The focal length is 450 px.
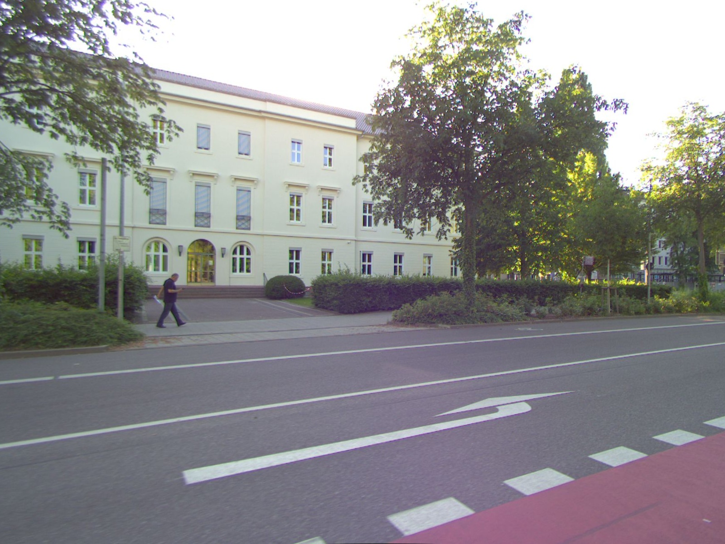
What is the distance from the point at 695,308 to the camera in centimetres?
2303

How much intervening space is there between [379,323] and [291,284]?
47.9ft

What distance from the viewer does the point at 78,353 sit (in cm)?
916

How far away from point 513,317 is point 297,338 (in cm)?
916

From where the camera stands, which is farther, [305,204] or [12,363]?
[305,204]

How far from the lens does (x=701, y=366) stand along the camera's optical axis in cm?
731

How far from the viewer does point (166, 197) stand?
3071cm

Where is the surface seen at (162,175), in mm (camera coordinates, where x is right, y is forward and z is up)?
(-13350, 30617, 6225)

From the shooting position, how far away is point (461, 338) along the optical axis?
11137 mm

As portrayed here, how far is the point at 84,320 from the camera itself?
417 inches

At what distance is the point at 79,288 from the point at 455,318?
12.6 metres

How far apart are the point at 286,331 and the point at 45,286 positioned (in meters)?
8.05

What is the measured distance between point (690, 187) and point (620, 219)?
8270 millimetres

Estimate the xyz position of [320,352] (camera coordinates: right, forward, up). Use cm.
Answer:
(-84, 905, -156)

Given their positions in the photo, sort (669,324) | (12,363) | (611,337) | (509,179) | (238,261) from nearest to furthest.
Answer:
(12,363) → (611,337) → (669,324) → (509,179) → (238,261)

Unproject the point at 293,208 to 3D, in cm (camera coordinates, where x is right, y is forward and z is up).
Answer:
(-530, 3470, 471)

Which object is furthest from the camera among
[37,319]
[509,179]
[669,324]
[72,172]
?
[72,172]

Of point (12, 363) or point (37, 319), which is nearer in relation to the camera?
point (12, 363)

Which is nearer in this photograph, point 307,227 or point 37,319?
point 37,319

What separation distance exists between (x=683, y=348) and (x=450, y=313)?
7.33 m

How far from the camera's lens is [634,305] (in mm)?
20974

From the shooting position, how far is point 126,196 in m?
29.6

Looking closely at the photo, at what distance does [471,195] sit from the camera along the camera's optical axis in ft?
49.6
